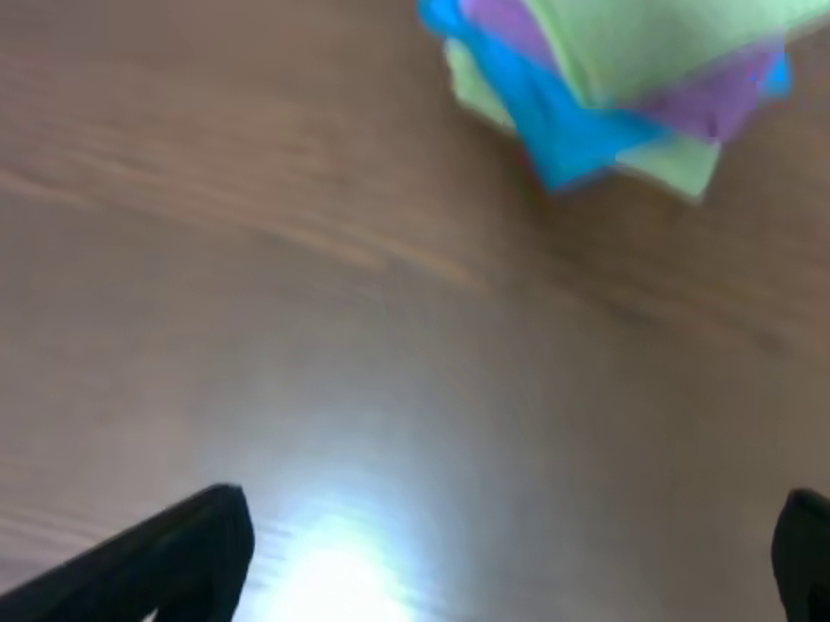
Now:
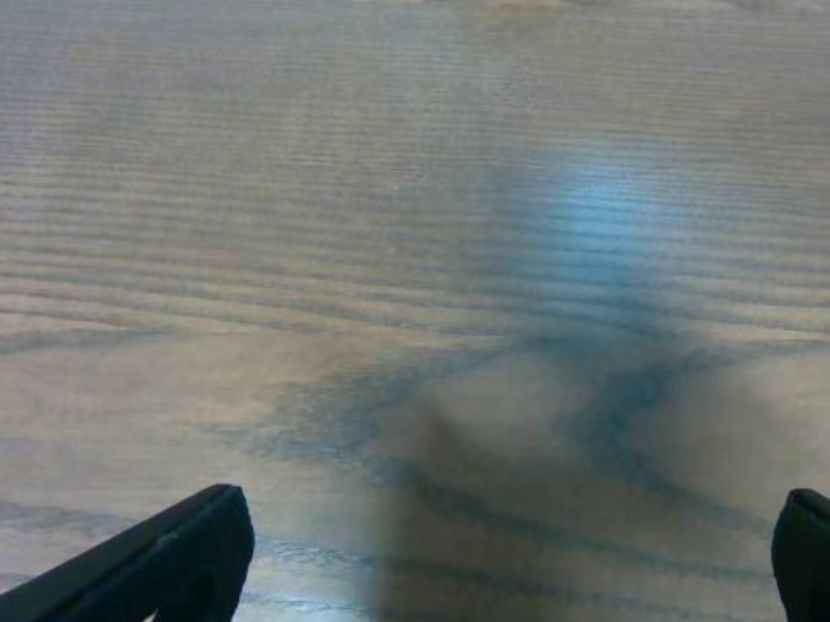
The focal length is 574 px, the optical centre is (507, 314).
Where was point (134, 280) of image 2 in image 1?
hidden
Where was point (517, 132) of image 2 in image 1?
[545, 453]
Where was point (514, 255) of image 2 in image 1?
[519, 566]
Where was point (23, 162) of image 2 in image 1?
[151, 409]
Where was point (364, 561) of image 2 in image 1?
out of view
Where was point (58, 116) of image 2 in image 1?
[176, 365]
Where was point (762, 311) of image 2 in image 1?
out of view
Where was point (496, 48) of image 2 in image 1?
[545, 357]
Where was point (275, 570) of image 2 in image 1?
out of view
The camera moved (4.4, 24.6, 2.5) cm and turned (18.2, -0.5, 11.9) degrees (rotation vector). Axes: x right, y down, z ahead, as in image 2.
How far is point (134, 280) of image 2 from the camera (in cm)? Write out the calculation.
Match in image 1: hidden, so can't triangulate
Depth ≈ 22.1 cm
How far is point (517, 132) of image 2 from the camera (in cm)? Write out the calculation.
Match in image 1: (545, 453)
Lens distortion: small
With the camera's turn undone = (545, 453) rotated by (-18.2, 0.5, -11.9) degrees = (608, 655)
Parallax in y = 655 − 132 = 523 px
Pixels from centre = 655 − 314 = 341 px
Depth = (focal length × move down − pixels from centre × move ahead) ÷ parallax = (574 × 24.6 − 341 × 2.5) ÷ 523 = (14120.4 − 852.5) ÷ 523 = 13267.9 ÷ 523 = 25.4 cm
